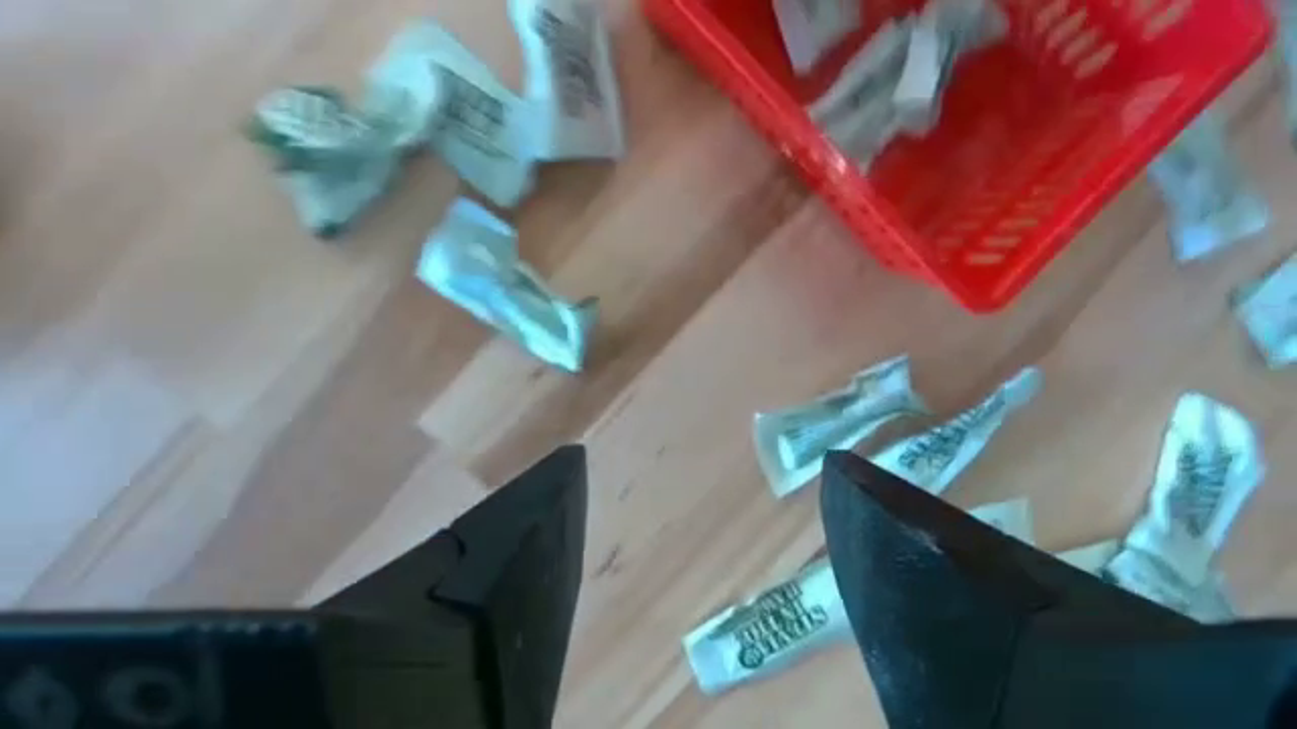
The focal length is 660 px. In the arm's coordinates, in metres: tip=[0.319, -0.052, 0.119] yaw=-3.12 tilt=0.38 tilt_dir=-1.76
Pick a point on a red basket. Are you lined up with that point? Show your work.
Red basket: pixel (1069, 102)
Going straight down, the gripper lands at: (656, 434)
Offset right in the picture ≈ 0.138 m
Offset up in the picture ≈ 0.111 m
Picture right, in the arm's axes = (cos(yaw), sin(yaw)) = (cos(-3.12), sin(-3.12)) = (-1.000, -0.022)
Picture up, in the arm's axes = (-sin(yaw), cos(yaw)) = (0.022, -1.000)
Move = offset right × picture right + offset up × picture up = 0.138 × (-1.000, -0.022) + 0.111 × (0.022, -1.000) = (-0.136, -0.114) m
New position = tip + move = (0.319, -0.052) + (-0.136, -0.114) = (0.183, -0.166) m
Length of the move = √((-0.136)² + (-0.114)²) = 0.177 m
Lined up (within 0.02 m)? 0.177 ≥ 0.02, so no
